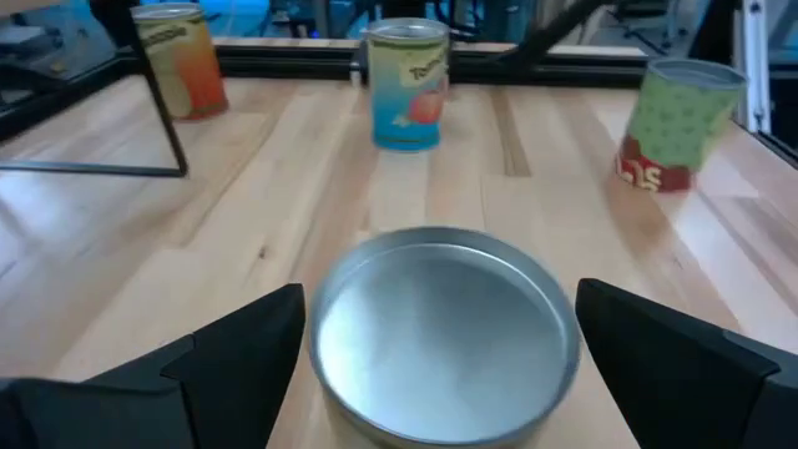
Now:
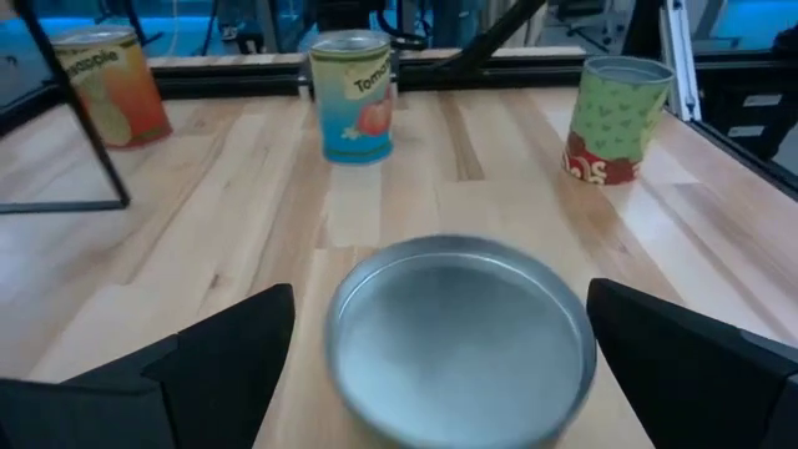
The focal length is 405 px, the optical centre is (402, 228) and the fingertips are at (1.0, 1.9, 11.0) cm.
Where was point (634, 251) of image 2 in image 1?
[686, 264]
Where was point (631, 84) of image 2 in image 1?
[698, 88]
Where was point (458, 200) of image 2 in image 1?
[503, 195]
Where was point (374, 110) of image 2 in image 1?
[426, 99]
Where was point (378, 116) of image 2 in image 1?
[429, 106]
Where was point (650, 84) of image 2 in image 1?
[719, 89]
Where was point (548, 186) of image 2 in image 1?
[597, 189]
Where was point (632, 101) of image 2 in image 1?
[698, 107]
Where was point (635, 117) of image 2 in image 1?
[698, 124]
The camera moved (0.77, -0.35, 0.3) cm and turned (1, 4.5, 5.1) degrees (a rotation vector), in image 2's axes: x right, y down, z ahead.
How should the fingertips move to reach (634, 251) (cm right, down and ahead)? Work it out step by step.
Same point in image 1: (686, 264)
Lens distortion: small
Without the rotation = (686, 264) rotated by (-1, -4.5, -5.1) degrees = (643, 246)
Disparity in x = 643 - 634 = 9 px, too small to triangulate
Estimated depth ≈ 26.9 cm
Right of the camera = (x - centre x) · depth / focal length = (634 - 402) · 26.9 / 405 = 15.4 cm
Down from the camera = (y - centre y) · depth / focal length = (251 - 228) · 26.9 / 405 = 1.5 cm
From the fingertips = (right, down, depth) - fingertips = (15.4, 1.5, 26.9) - (1.0, 1.9, 11.0) = (14.4, -0.4, 15.9) cm
Between the fingers? no
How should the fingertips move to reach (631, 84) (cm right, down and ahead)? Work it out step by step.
Same point in image 1: (698, 88)
Lens distortion: small
Without the rotation = (698, 88) rotated by (-1, -4.5, -5.1) degrees = (638, 80)
Disparity in x = 638 - 631 = 7 px, too small to triangulate
Estimated depth ≈ 28.6 cm
Right of the camera ≈ 16.3 cm
Down from the camera ≈ -10.3 cm
From the fingertips = (right, down, depth) - fingertips = (16.3, -10.3, 28.6) - (1.0, 1.9, 11.0) = (15.3, -12.2, 17.6) cm
Between the fingers? no
